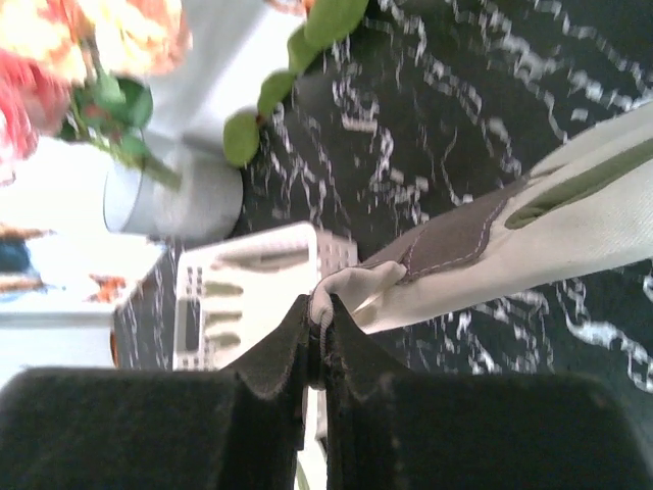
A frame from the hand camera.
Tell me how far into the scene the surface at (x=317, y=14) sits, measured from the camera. About 491 millimetres
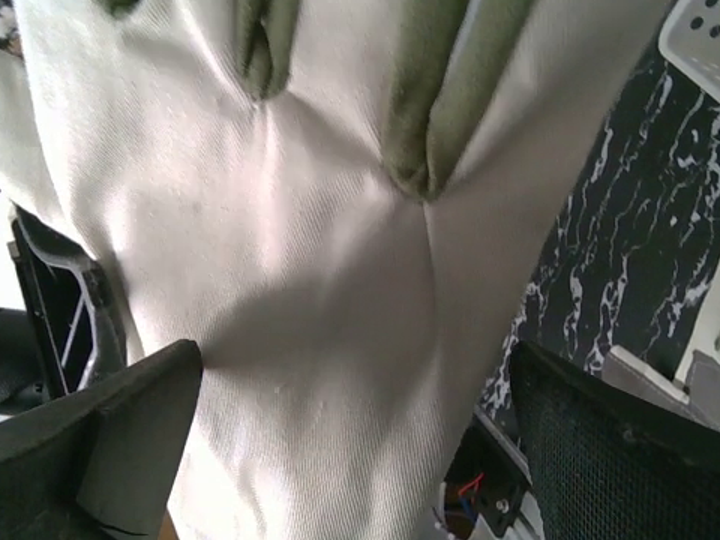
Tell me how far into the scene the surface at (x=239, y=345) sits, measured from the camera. About 142 millimetres
